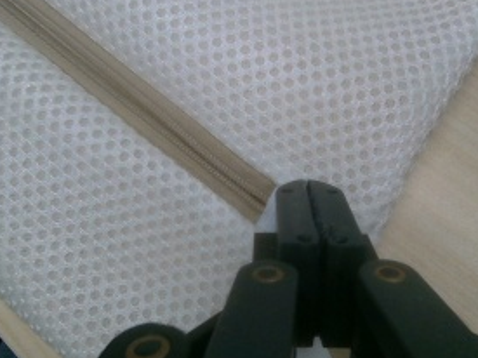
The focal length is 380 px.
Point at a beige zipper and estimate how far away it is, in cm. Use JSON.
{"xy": [165, 125], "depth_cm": 10.3}
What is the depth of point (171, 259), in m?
0.09
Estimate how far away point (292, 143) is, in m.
0.10
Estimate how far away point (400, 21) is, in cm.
10.3
